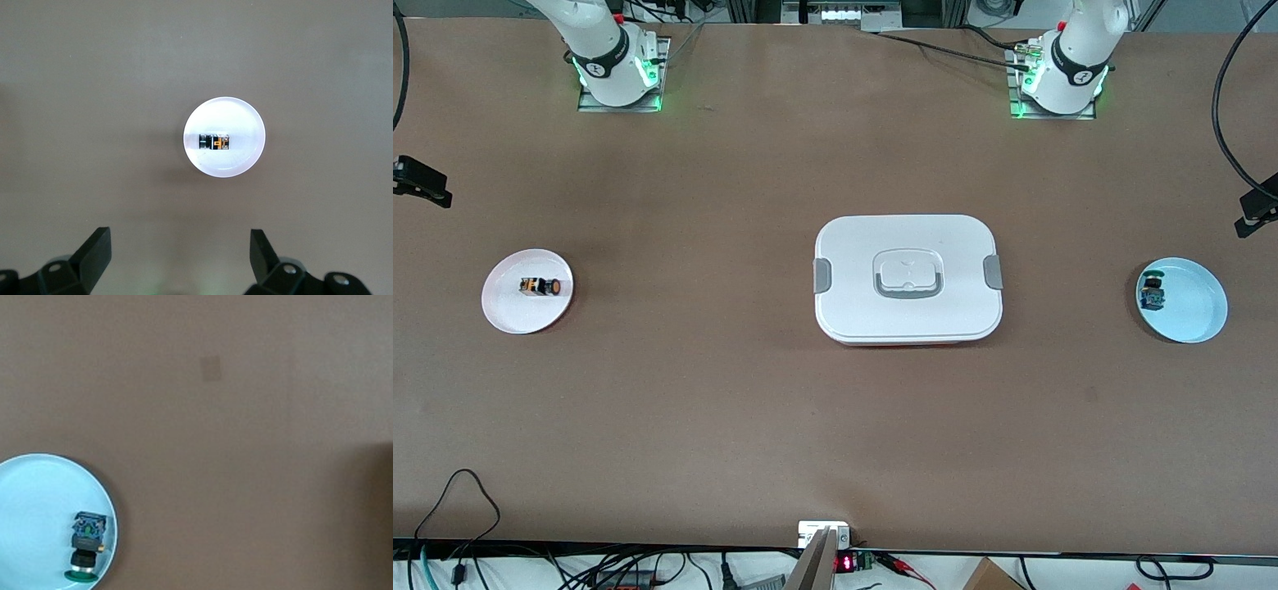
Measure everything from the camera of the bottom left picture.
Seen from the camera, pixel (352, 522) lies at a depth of 61.8cm.
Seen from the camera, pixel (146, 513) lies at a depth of 61.7cm.
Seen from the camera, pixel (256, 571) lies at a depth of 62.0cm.
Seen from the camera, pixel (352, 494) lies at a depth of 61.7cm.
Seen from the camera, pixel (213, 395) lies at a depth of 61.2cm.
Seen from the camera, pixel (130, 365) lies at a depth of 61.0cm.
